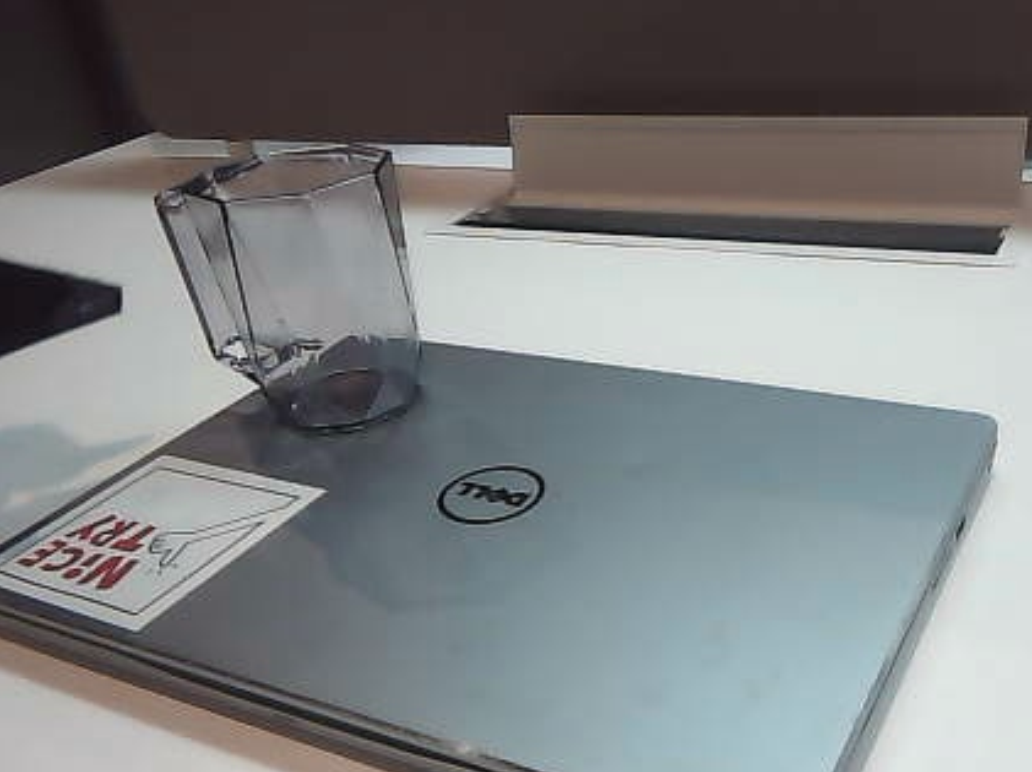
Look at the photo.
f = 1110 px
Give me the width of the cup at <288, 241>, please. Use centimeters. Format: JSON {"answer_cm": 8.9}
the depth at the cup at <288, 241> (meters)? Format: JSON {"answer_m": 0.437}
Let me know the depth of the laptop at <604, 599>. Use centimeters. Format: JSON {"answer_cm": 35.0}
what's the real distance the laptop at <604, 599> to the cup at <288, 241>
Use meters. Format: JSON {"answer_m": 0.200}
